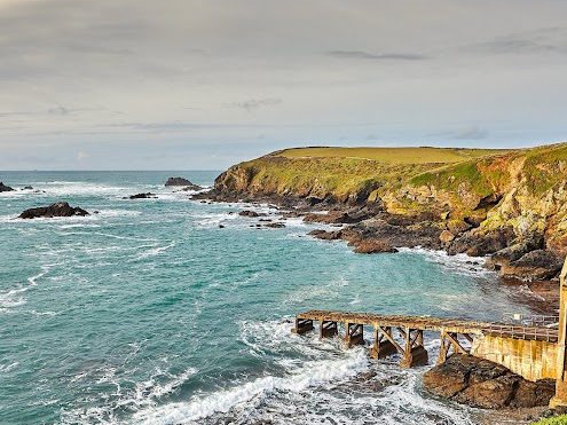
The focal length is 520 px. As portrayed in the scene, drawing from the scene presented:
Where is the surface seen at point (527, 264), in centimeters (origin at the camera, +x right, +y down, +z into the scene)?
(2638, 557, 5644)

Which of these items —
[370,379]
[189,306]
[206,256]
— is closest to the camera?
[370,379]

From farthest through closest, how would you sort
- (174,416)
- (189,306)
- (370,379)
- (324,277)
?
(324,277) → (189,306) → (370,379) → (174,416)

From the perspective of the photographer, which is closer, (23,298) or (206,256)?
(23,298)

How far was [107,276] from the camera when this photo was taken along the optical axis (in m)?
56.7

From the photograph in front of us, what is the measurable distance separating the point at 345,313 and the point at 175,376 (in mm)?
13927

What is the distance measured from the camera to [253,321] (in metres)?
42.2

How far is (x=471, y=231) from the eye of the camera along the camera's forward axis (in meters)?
72.4

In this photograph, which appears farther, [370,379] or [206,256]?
[206,256]

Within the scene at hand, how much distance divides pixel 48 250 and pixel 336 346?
4967cm

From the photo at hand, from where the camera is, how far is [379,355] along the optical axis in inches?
1426

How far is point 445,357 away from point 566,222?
36063 millimetres

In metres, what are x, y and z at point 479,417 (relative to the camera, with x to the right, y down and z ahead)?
(10.13, 10.60, 27.22)

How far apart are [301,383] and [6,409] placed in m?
16.2

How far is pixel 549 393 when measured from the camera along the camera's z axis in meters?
28.9

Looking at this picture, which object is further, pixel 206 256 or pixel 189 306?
pixel 206 256

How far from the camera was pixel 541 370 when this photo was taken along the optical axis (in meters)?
30.3

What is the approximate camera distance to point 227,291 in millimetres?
51631

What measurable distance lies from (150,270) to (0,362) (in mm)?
26876

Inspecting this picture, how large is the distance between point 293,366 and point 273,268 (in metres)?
27.5

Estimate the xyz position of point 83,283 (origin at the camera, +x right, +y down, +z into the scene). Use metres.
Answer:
(-20.73, 7.33, 53.59)

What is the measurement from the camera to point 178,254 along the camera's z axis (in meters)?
70.2

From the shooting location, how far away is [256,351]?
36.0 meters
